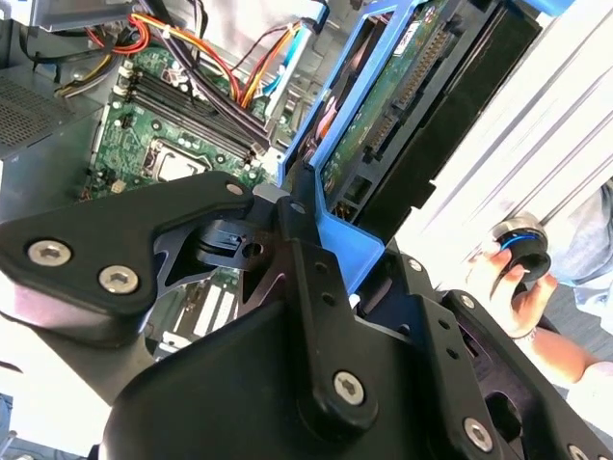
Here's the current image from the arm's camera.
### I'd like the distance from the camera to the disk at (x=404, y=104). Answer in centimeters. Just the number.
11.6

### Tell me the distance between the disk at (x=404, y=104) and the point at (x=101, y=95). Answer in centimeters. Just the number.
39.1

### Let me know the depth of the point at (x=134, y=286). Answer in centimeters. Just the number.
6.8

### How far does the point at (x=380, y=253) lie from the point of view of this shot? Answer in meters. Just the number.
0.131

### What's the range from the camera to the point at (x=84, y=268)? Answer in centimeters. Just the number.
6.7

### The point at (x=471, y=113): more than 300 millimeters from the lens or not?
No

